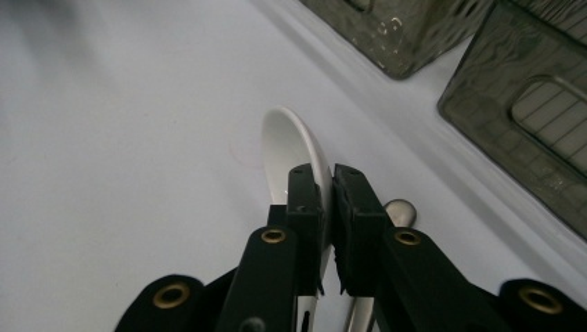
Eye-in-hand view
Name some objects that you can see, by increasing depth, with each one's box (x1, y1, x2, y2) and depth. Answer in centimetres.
1. clear gray plastic basket: [439, 0, 587, 239]; 13.4 cm
2. metal spoon: [345, 199, 417, 332]; 15.6 cm
3. clear gray plastic basket: [300, 0, 491, 79]; 17.2 cm

